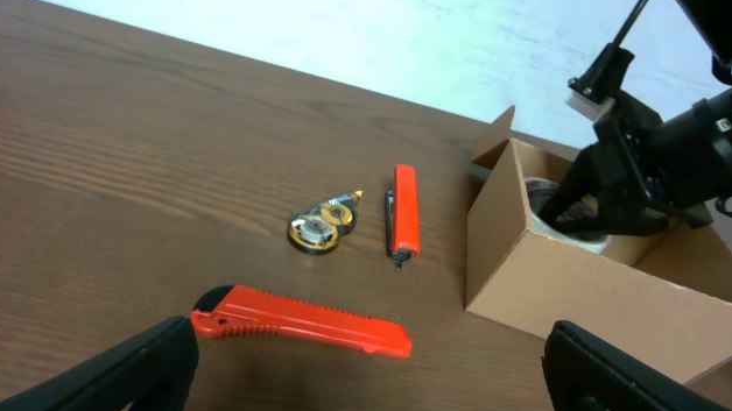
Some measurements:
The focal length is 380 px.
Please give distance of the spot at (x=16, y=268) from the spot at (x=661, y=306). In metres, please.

0.424 m

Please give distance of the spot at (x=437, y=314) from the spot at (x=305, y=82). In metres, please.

0.398 m

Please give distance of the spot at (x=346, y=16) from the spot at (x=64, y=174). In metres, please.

0.396 m

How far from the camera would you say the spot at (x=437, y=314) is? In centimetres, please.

30.2 cm

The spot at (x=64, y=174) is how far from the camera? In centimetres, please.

30.7 cm

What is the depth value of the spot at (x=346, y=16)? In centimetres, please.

53.4 cm

